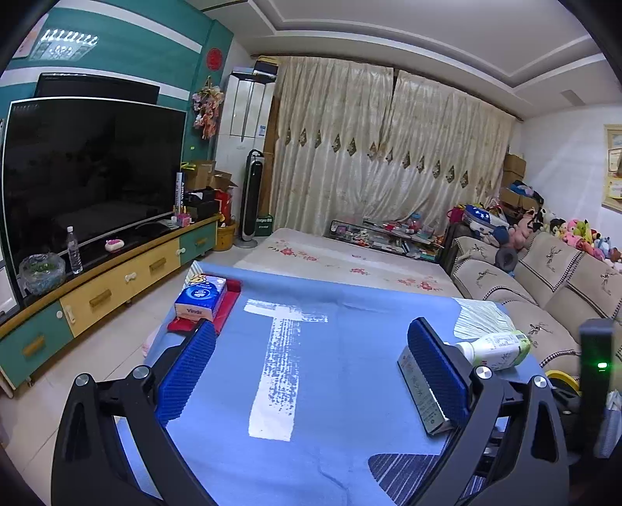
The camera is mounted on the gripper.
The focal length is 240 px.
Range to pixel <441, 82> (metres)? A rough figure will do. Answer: It's 1.97 metres away.
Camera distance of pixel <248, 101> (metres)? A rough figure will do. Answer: Close to 2.04 metres.
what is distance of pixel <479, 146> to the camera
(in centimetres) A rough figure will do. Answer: Maybe 211 centimetres.
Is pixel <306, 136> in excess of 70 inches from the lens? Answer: yes
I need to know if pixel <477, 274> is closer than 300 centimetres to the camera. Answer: yes
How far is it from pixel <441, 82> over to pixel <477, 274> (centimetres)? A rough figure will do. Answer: ~229 centimetres
